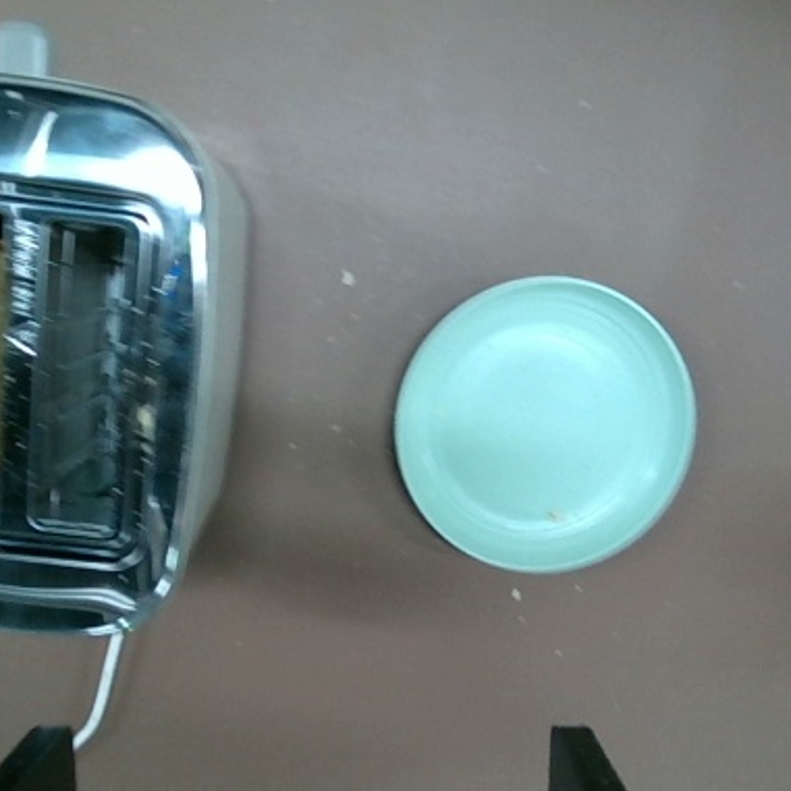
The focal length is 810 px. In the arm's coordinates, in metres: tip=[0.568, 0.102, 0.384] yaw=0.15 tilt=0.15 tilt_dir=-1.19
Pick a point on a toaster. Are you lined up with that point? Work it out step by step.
Toaster: at (111, 183)
Where the gripper would land: (330, 398)
Gap right in the picture ≈ -0.087 m
Gap up in the picture ≈ 0.126 m
Picture right, in the arm's axes = (cos(yaw), sin(yaw)) = (cos(0.15), sin(0.15)) = (0.989, 0.149)
Picture up, in the arm's axes = (-sin(yaw), cos(yaw)) = (-0.149, 0.989)
Move = gap right · picture right + gap up · picture up = -0.087 · (0.989, 0.149) + 0.126 · (-0.149, 0.989) = (-0.105, 0.112) m
Target = tip + move = (0.568, 0.102) + (-0.105, 0.112) = (0.463, 0.214) m
Distance to move = √((-0.105)² + 0.112²) = 0.154 m
Lined up (within 0.02 m)? 0.154 ≥ 0.02, so no
